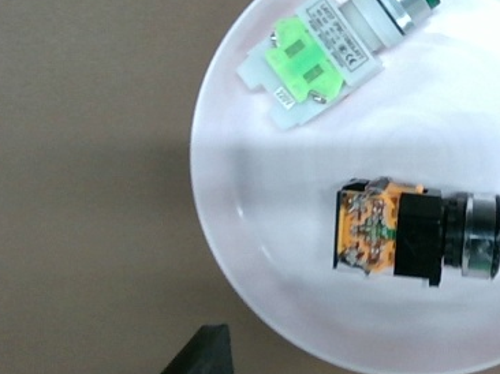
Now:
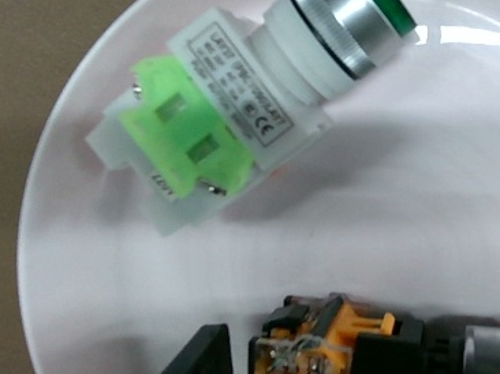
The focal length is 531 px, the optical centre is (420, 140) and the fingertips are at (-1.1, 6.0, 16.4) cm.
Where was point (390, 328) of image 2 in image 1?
[421, 190]
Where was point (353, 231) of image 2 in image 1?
[396, 134]
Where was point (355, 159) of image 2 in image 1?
[399, 88]
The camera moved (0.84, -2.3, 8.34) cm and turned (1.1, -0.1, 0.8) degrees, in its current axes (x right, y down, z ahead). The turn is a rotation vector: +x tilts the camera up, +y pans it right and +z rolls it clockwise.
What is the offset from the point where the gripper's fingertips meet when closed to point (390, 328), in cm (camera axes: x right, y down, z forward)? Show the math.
Match in image 1: (421, 190)
Lens distortion: small
Corrected for the turn = (421, 190) rotated by (-1.1, 0.1, -0.8) degrees = (423, 200)
Disparity in y = 200 − 328 = -128 px
Pixels from centre = 200 − 140 = 60 px
Depth = (focal length × move down − pixels from centre × move ahead) ÷ disparity = (531 × (-2.3) − 60 × 8.34) ÷ (-128) = (-1221.3 − 500.4) ÷ (-128) = -1721.7 ÷ (-128) = 13.5 cm
Right of the camera = (x − centre x) × depth ÷ focal length = (390 − 420) × 13.5 ÷ 531 = -0.8 cm
Down from the camera = (y − centre y) × depth ÷ focal length = (328 − 140) × 13.5 ÷ 531 = 4.8 cm
From the fingertips = (right, down, depth) − fingertips = (-0.8, 4.8, 13.5) − (-1.1, 6.0, 16.4) = (0.3, -1.2, -2.9) cm
Between the fingers? maybe
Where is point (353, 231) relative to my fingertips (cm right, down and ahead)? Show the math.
Match in image 1: (396, 134)
Lens distortion: small
Corrected for the turn = (396, 134) rotated by (-1.1, 0.1, -0.8) degrees = (397, 145)
Disparity in y = 145 − 231 = -86 px
Pixels from centre = 145 − 140 = 5 px
Depth = (focal length × move down − pixels from centre × move ahead) ÷ disparity = (531 × (-2.3) − 5 × 8.34) ÷ (-86) = (-1221.3 − 41.7) ÷ (-86) = -1263 ÷ (-86) = 14.7 cm
Right of the camera = (x − centre x) × depth ÷ focal length = (353 − 420) × 14.7 ÷ 531 = -1.9 cm
Down from the camera = (y − centre y) × depth ÷ focal length = (231 − 140) × 14.7 ÷ 531 = 2.5 cm
From the fingertips = (right, down, depth) − fingertips = (-1.9, 2.5, 14.7) − (-1.1, 6.0, 16.4) = (-0.8, -3.5, -1.7) cm
Between the fingers? no
